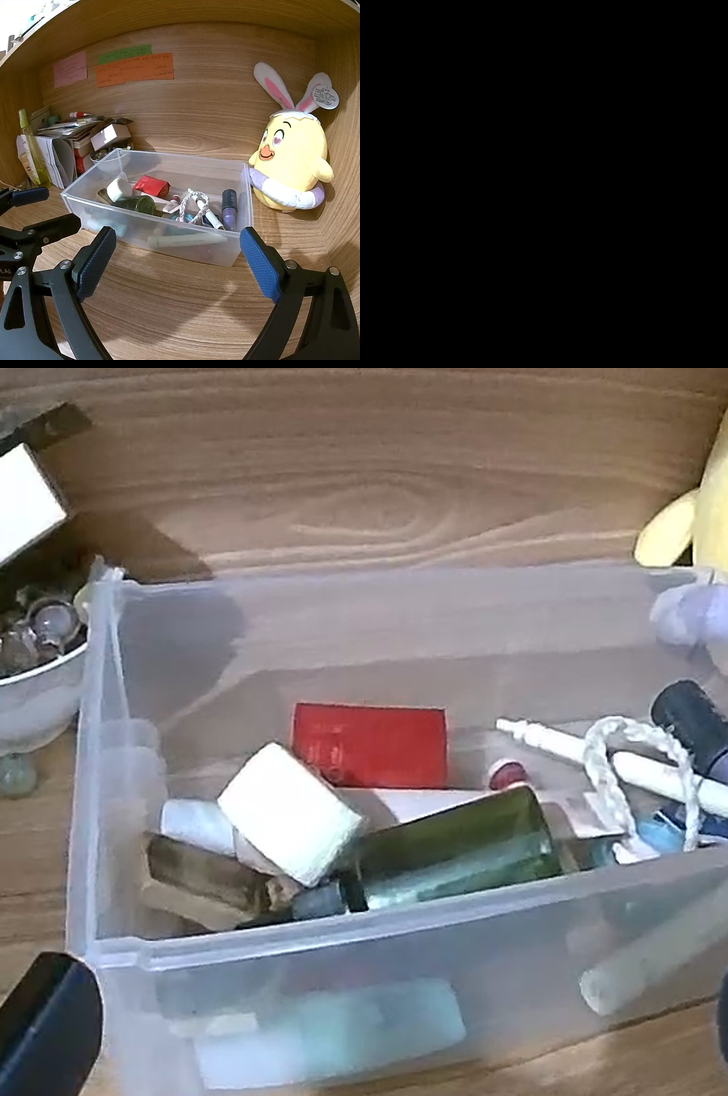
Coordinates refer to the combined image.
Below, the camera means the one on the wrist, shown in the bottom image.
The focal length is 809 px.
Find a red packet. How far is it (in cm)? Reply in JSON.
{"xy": [369, 741], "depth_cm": 28.2}
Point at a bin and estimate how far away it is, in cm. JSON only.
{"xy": [518, 627], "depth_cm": 31.8}
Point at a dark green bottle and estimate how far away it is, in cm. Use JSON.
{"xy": [459, 850], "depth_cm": 21.2}
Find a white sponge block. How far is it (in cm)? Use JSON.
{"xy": [288, 831], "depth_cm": 21.5}
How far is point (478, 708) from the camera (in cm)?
33.6
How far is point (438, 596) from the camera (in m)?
0.30
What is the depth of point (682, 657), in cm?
35.6
